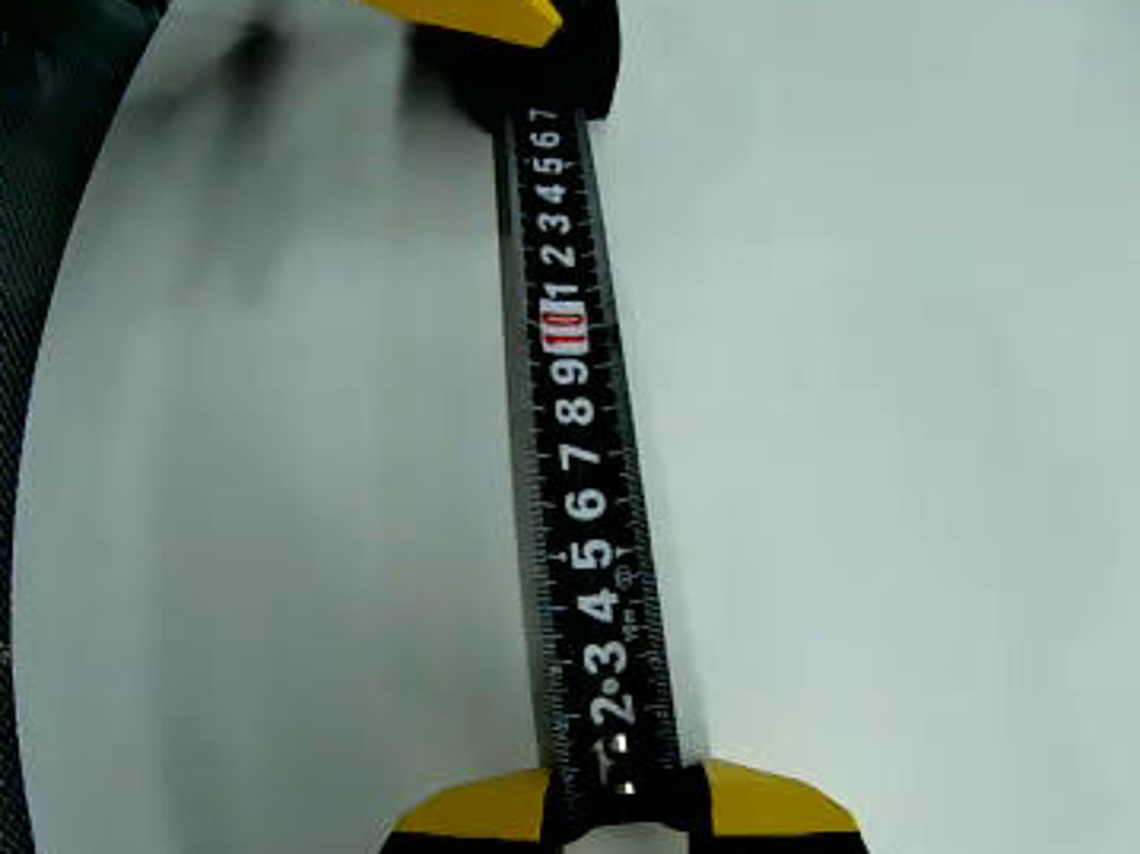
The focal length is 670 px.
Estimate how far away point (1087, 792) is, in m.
0.120
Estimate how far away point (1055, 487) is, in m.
0.145
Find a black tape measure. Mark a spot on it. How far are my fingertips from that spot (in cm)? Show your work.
Where the fingertips would meet: pixel (646, 739), depth ≈ 12.5 cm
Black tape measure: pixel (595, 601), depth ≈ 11.7 cm
Ahead = object depth - fingertip depth = 11.7 - 12.5 = -0.8 cm
Right of the fingertips ≈ -0.9 cm
Down from the fingertips ≈ -3.2 cm
Distance = √(ahead² + right² + down²) = √((-0.8)² + (-0.9)² + (-3.2)²) = 3.4 cm
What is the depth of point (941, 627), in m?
0.135
